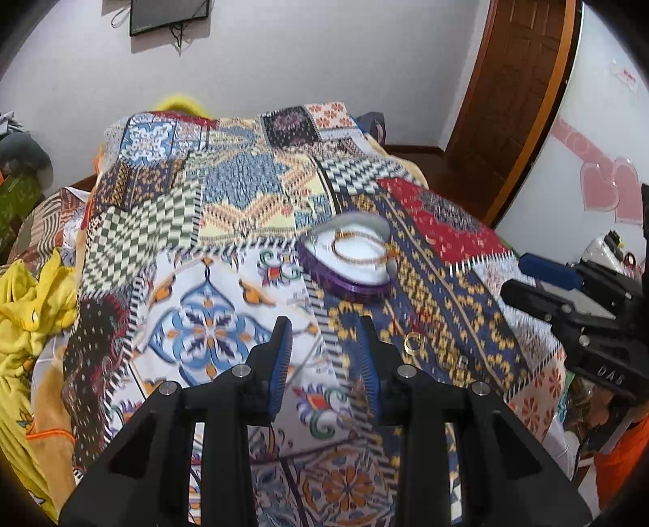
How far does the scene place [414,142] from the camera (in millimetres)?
1783

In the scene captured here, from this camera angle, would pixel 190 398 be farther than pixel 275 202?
No

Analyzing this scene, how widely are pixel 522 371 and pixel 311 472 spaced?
21.9 centimetres

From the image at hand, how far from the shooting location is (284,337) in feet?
0.347

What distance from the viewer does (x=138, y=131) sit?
0.394 m

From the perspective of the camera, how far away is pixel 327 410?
5.77 inches

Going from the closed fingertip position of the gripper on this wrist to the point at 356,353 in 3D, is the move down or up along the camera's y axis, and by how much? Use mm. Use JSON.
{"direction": "down", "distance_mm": 41}

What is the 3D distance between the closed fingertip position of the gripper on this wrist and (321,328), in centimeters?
8.2

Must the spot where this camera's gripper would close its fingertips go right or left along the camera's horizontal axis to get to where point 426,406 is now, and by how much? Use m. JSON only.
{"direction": "right", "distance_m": 0.029}

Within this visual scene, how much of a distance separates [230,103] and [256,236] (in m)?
1.215

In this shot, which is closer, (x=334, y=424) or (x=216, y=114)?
(x=334, y=424)

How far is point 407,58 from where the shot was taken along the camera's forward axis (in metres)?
1.167

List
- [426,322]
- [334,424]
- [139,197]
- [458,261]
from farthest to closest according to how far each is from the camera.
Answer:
[139,197]
[458,261]
[426,322]
[334,424]

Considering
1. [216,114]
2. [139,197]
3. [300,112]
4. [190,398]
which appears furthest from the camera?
[216,114]

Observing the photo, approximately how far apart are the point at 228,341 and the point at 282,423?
0.246ft

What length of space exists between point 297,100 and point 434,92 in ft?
3.510

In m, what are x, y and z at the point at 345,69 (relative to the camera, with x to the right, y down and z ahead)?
(0.115, -1.120, 1.134)

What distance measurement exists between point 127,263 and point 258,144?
18.07 inches

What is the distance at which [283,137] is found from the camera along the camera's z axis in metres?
0.615

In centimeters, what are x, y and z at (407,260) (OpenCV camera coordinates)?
(9.1, -0.2, 26.7)

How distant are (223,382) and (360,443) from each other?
114mm

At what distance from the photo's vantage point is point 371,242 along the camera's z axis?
9.73 inches

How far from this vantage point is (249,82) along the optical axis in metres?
1.010

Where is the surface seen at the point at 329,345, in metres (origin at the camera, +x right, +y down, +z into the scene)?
(0.003, 0.069, 0.199)

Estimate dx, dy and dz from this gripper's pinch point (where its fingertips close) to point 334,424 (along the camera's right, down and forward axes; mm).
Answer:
(6, 72, 8)

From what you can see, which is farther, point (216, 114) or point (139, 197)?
point (216, 114)

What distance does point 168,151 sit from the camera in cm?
42.5
